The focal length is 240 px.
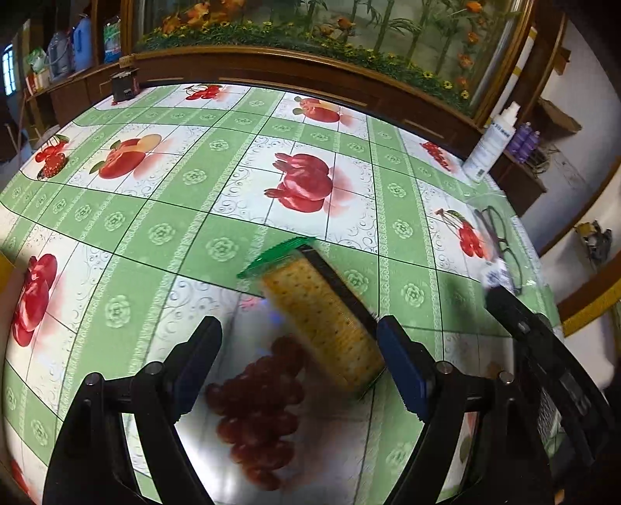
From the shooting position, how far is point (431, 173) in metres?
0.290

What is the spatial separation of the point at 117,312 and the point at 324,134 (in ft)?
0.976

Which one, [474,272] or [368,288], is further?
[474,272]

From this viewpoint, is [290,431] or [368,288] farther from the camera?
[368,288]

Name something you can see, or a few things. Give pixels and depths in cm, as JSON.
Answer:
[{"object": "cracker pack", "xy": [322, 315], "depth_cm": 13.0}]

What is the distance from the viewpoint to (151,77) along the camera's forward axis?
763 mm

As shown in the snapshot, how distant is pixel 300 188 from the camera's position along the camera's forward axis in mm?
214

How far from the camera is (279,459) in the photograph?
0.314 ft

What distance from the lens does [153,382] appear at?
0.060 metres

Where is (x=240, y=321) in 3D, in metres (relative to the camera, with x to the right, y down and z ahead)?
(-0.035, 0.040, 0.138)

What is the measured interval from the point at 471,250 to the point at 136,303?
1.046 ft

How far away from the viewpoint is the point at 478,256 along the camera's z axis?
0.221 meters

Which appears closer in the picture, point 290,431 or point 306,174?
point 290,431

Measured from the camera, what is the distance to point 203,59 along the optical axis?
0.727 metres

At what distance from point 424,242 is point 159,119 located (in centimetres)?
36.5

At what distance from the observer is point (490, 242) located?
0.234 metres

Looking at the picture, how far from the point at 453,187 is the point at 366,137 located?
14.8cm

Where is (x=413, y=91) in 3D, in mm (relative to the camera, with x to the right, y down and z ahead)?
(496, -704, 770)
